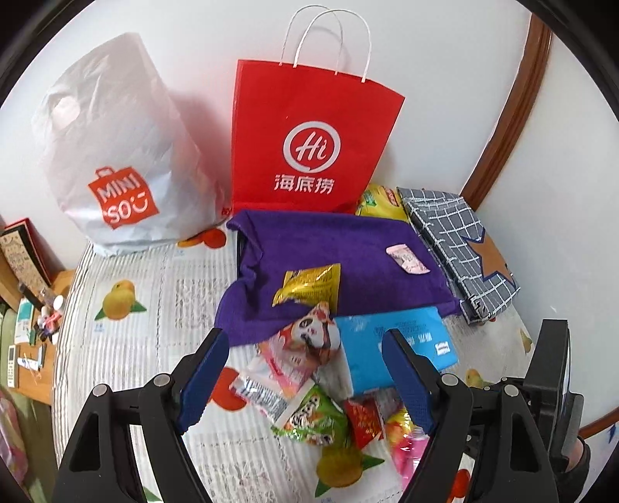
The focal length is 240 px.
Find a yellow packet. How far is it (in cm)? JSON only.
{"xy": [377, 201], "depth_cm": 45.9}
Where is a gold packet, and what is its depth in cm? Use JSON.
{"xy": [309, 284], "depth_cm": 28.1}
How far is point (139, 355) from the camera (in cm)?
21.9
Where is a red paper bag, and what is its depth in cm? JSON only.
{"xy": [309, 135], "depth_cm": 29.6}
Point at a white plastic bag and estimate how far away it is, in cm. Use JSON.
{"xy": [116, 154], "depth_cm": 18.1}
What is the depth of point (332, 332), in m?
0.231
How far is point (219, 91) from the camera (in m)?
0.287
